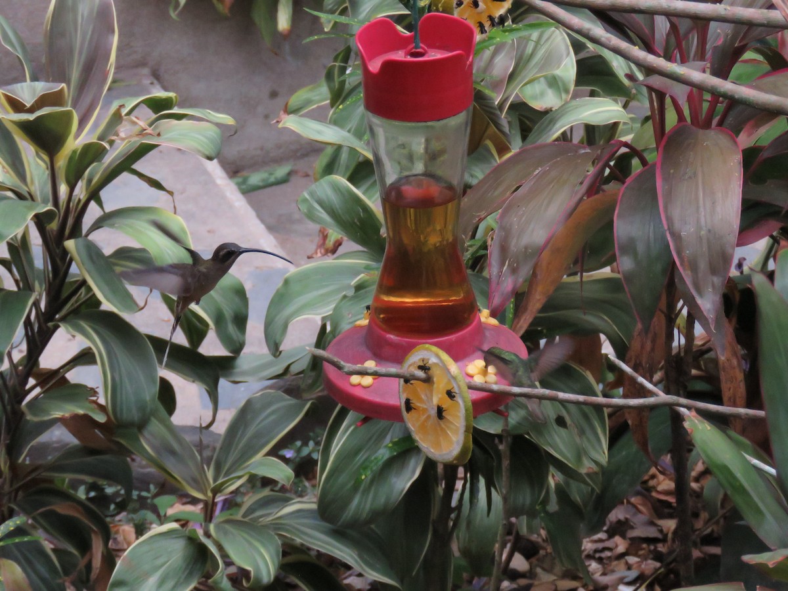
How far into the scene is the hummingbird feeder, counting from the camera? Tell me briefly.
The hummingbird feeder sits 0.785 metres from the camera.
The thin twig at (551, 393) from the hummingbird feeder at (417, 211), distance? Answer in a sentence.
Between the thin twig at (551, 393) and the hummingbird feeder at (417, 211), the distance is 0.172 metres.
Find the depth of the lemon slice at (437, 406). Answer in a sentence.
In this image, the depth of the lemon slice at (437, 406) is roughly 0.670 metres.
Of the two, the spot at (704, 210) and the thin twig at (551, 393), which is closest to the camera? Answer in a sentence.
Comparing the spot at (704, 210) and the thin twig at (551, 393), the smaller distance from the camera belongs to the thin twig at (551, 393).
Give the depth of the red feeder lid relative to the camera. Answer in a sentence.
Along the camera's viewing axis, the red feeder lid is 0.687 metres out.
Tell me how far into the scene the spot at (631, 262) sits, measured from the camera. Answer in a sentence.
The z-distance from the camera to the spot at (631, 262) is 0.852 metres.
